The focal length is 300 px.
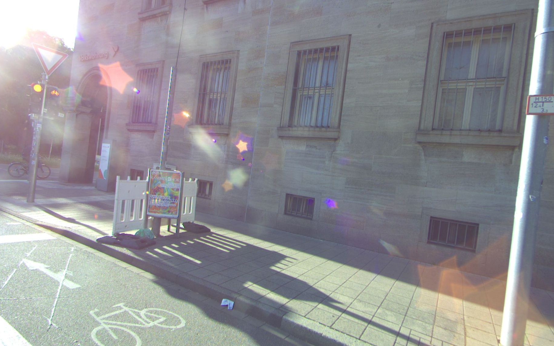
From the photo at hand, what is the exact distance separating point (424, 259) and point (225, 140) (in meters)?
5.96

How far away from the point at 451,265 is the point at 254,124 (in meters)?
5.67

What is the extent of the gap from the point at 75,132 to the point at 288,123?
11.1m

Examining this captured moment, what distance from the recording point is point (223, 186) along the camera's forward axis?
8.85 m

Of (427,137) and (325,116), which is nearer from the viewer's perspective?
(427,137)

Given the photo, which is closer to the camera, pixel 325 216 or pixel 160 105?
pixel 325 216

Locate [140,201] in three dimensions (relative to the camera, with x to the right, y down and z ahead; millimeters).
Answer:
(-2588, 523, 5627)

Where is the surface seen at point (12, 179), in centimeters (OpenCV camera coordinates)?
(-1222, 31, 1369)

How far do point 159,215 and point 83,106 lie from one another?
11.1 meters

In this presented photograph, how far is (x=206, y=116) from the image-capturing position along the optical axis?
983 centimetres

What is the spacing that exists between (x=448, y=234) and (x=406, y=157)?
5.56 feet

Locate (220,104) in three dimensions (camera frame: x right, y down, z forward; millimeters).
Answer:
(-1720, -1996, 9174)

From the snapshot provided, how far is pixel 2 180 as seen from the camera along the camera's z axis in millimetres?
13098

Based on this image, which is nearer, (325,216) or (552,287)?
(552,287)

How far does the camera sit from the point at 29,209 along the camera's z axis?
7428 millimetres

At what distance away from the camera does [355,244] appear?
22.1 feet

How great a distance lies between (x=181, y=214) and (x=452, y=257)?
5311 millimetres

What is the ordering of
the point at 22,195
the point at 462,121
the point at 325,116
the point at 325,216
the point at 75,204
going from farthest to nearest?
1. the point at 22,195
2. the point at 75,204
3. the point at 325,116
4. the point at 325,216
5. the point at 462,121

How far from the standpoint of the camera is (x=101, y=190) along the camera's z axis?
448 inches

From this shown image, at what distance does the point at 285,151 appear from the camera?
25.9 ft

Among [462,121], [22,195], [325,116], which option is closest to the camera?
[462,121]

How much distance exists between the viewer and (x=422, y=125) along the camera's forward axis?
6295mm

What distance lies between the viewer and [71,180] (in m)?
13.6
